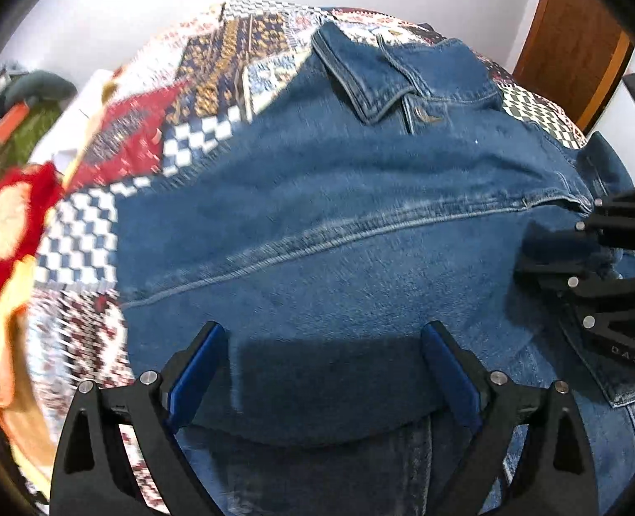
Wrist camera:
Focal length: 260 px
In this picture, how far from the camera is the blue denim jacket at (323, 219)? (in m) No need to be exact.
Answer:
~0.14 meters
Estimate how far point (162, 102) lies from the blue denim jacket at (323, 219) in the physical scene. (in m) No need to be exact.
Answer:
~0.30 meters
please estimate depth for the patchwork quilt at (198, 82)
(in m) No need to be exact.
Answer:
~0.24 meters
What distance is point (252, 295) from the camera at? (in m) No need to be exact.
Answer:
~0.14 meters
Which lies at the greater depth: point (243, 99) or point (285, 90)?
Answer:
point (243, 99)
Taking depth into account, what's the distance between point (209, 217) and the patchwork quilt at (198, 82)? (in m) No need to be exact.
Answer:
~0.22 meters
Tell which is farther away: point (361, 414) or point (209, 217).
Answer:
point (209, 217)
